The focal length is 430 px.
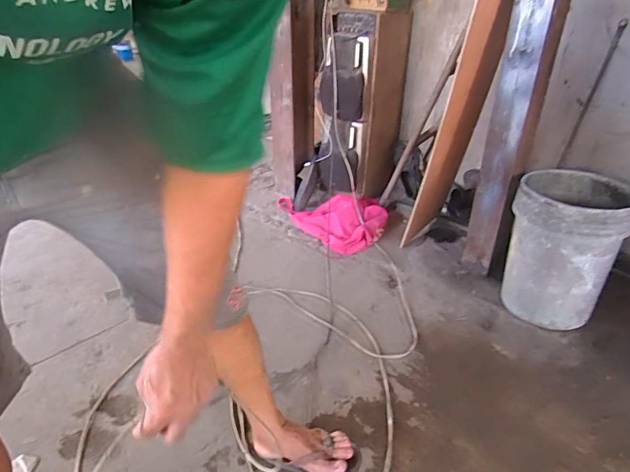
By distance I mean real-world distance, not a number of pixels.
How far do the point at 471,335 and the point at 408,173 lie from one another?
0.950 m

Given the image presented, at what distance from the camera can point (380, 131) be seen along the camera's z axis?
74.56 inches

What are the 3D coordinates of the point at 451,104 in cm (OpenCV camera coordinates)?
(40.1, -38.7, 124.5)

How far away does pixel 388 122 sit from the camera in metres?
1.919

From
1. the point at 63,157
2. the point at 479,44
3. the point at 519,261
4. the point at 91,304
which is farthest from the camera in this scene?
the point at 91,304

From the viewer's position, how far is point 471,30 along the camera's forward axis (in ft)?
3.583

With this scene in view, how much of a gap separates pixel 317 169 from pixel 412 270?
71.3 centimetres

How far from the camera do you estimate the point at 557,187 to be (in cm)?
131.1

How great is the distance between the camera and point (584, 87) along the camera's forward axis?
4.789 ft

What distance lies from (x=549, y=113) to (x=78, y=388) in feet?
5.708

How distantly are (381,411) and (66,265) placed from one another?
44.20 inches

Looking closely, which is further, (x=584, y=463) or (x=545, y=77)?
(x=545, y=77)

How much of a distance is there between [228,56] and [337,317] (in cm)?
109.4

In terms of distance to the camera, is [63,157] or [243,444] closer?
[63,157]

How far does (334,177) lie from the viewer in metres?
1.833

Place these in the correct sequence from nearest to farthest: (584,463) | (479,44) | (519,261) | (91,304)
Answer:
(584,463)
(479,44)
(519,261)
(91,304)

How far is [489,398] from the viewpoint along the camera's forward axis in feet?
3.502

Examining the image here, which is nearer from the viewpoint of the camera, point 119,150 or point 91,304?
point 119,150

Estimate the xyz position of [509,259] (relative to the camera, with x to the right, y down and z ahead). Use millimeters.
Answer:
(615, 76, 1338)

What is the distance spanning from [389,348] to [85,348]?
0.837 meters

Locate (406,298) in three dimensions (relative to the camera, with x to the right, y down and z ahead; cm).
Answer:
(30.1, 20.3, 139.0)

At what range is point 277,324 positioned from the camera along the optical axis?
1.279 meters

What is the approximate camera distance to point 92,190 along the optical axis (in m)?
0.524
